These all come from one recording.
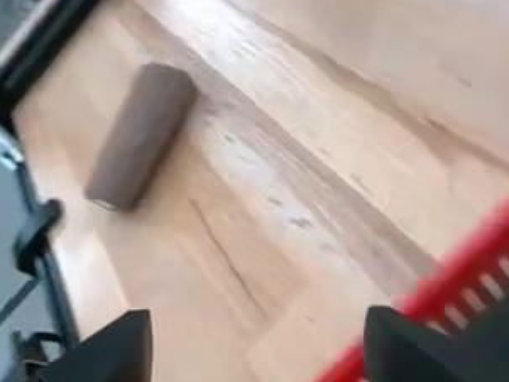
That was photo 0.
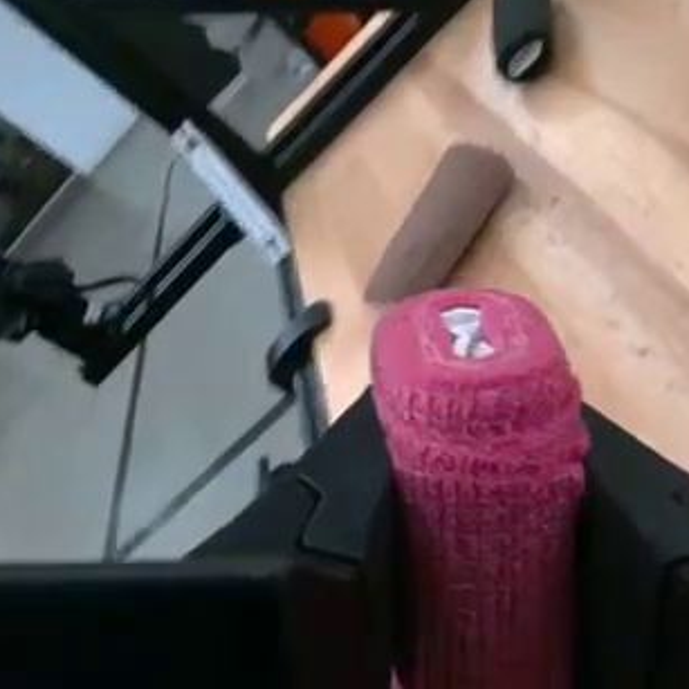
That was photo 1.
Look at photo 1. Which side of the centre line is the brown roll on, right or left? Right
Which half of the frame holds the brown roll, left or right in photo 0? Left
